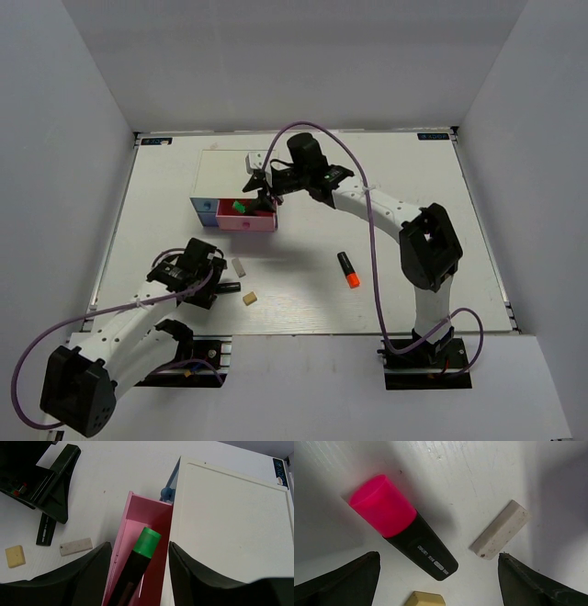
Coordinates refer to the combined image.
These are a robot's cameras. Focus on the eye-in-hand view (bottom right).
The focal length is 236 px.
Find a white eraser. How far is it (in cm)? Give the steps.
Location: (500, 529)
Edges: (478, 556), (522, 507)
Apparent span = sqrt((522 - 478)^2 + (556 - 507)^2) = 66 px
Actual span: about 5.4 cm
Depth = focal length * actual span / apparent span = 236 * 5.4 / 66 = 19.3 cm
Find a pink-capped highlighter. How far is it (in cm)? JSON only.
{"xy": [403, 527], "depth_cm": 14.5}
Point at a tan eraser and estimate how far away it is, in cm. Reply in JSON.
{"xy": [425, 603], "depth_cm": 21.0}
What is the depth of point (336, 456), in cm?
12.1
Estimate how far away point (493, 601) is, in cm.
27.9
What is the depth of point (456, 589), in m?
0.235
